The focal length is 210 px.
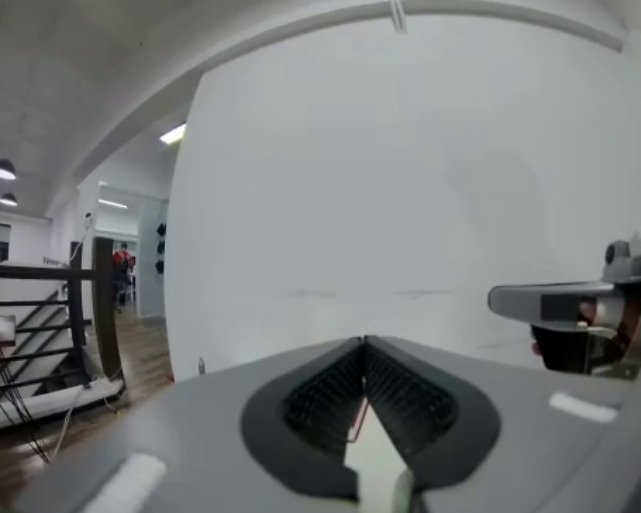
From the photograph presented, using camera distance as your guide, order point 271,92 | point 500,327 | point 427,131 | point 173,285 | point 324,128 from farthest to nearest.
point 173,285 > point 271,92 > point 324,128 > point 427,131 > point 500,327

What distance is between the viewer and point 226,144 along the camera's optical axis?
0.75 m

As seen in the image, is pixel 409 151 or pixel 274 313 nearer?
pixel 409 151

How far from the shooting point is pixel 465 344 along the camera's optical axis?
44.5 centimetres

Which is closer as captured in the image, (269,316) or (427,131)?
(427,131)

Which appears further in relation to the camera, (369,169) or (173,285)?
(173,285)

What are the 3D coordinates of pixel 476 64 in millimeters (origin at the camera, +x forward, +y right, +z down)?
(414, 495, -634)

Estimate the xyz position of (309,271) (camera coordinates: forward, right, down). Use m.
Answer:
(0.605, -0.032, 0.042)

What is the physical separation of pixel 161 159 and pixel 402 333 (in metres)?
4.62

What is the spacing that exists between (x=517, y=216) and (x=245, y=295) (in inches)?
32.63

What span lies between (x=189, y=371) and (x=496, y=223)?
3.943 feet

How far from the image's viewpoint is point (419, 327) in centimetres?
49.2

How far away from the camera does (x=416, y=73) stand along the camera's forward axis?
1.614 ft

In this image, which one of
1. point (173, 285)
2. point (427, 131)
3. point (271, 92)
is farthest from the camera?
point (173, 285)

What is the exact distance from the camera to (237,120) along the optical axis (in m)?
0.74

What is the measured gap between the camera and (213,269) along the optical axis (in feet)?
2.43

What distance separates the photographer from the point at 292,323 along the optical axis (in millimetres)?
622

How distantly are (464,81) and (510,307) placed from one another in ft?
2.41

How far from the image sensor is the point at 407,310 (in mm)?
503

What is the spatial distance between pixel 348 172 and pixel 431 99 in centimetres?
35.0

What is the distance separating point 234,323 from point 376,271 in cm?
50.4

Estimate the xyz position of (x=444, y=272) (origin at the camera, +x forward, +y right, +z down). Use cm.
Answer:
(47.1, 30.5, 4.5)

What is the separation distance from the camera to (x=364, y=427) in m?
0.41
